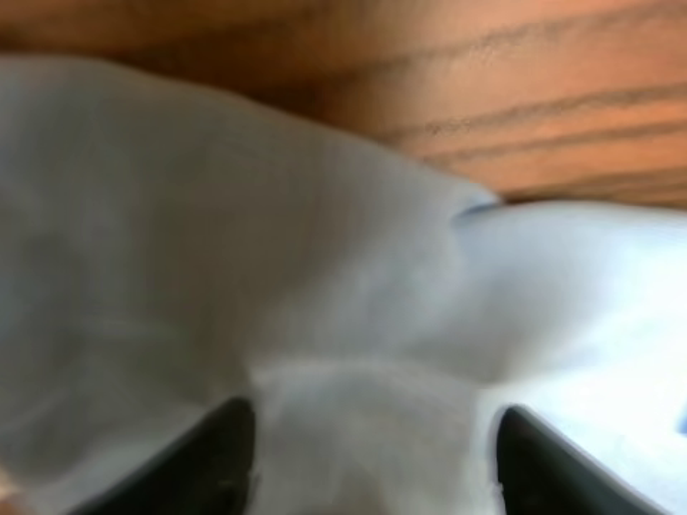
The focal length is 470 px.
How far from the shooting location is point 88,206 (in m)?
0.103

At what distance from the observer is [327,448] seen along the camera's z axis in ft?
0.403

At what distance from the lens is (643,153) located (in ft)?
0.315

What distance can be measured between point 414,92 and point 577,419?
0.092 metres

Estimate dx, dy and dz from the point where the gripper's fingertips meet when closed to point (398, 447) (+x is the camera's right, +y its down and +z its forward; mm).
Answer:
(8, 16, 26)

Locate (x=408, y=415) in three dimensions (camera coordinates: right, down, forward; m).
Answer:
(0.017, 0.040, 0.118)

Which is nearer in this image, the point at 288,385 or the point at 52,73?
the point at 52,73

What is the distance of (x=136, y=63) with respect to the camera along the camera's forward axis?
0.093 m

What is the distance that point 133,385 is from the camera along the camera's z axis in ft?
0.385

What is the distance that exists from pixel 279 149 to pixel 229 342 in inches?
1.85

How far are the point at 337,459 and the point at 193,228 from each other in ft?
0.232

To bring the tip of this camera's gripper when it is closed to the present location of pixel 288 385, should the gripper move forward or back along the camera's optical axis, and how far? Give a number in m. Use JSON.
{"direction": "forward", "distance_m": 0.021}

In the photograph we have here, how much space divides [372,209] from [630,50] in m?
0.062

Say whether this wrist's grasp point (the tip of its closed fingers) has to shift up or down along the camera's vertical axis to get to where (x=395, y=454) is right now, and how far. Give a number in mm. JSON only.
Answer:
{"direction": "down", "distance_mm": 18}

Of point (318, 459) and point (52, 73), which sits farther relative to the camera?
point (318, 459)

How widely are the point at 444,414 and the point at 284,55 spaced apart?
0.298ft

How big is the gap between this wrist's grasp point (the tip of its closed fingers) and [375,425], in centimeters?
2.6

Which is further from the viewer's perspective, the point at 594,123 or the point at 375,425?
the point at 375,425

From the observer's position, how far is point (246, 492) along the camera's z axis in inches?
3.41

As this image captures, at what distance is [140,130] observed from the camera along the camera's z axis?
0.320 feet

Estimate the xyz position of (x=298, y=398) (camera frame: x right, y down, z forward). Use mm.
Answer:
(-11, 35, 117)

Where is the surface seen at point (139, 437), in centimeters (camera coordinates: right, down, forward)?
(-5.1, 4.5, 12.1)

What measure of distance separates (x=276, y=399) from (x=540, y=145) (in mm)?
86

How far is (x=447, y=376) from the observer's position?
0.113m

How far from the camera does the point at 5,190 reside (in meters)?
0.101
